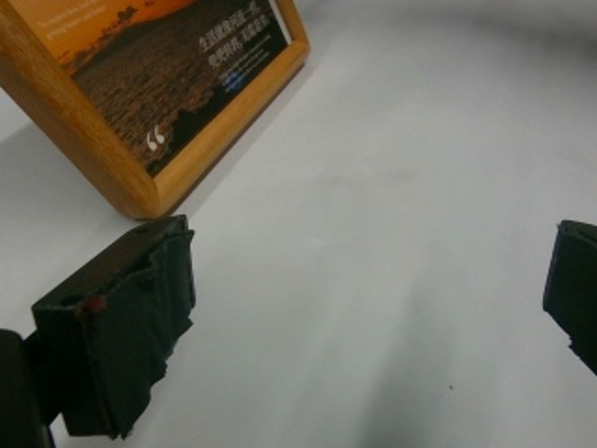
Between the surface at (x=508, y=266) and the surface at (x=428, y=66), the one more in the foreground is the surface at (x=508, y=266).
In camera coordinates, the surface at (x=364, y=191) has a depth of 0.200 meters.
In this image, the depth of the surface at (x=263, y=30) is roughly 0.237 meters.
